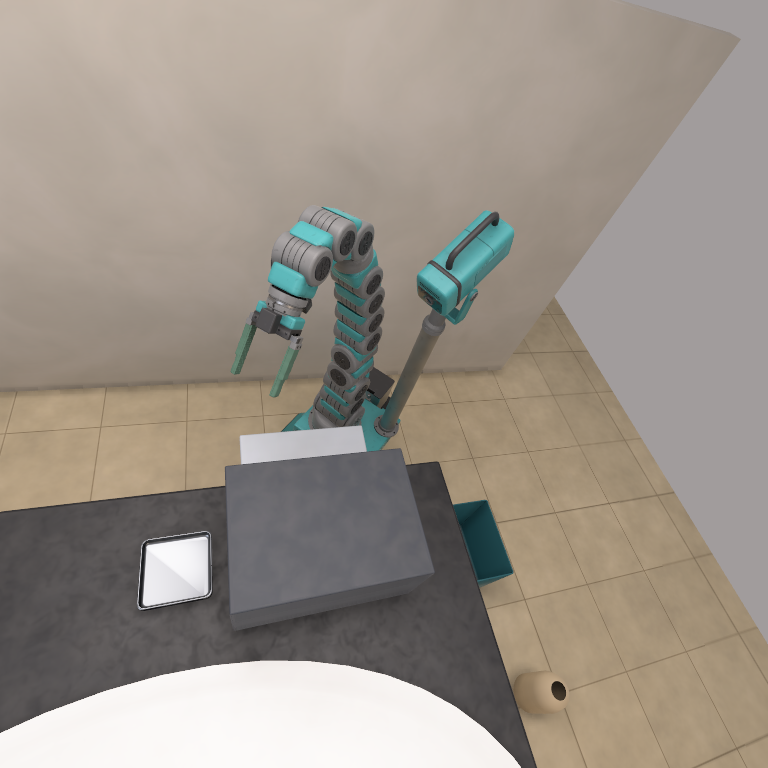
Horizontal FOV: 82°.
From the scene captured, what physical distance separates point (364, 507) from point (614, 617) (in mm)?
1583

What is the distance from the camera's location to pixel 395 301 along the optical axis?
6.143ft

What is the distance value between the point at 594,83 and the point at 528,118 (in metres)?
0.202

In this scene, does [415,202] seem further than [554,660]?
No

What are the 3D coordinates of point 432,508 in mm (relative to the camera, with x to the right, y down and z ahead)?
(119, 306, 1082)

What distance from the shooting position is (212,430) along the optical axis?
1903mm

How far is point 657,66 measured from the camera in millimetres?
1302

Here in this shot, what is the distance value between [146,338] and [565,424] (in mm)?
2080

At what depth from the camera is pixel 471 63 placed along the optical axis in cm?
118.2

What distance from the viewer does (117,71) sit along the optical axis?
3.365 ft

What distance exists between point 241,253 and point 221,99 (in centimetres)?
48.1

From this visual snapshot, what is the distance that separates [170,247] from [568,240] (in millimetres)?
1506

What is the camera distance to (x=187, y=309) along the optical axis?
1.653 meters

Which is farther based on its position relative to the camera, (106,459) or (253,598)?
(106,459)

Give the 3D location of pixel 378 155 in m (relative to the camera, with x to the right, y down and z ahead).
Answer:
(-0.017, -0.691, 1.332)

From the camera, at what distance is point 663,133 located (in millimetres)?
1494

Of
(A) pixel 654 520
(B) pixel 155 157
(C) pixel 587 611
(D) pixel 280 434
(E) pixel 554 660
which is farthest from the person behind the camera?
(A) pixel 654 520

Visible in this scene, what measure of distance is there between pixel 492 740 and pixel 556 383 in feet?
6.717

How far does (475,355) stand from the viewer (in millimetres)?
2354

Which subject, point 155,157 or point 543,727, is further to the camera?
point 543,727

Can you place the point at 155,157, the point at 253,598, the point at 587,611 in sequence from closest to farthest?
1. the point at 253,598
2. the point at 155,157
3. the point at 587,611

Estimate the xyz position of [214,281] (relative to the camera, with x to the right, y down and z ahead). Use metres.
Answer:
(-0.607, -0.367, 1.576)

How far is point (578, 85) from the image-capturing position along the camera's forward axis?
1.295 m
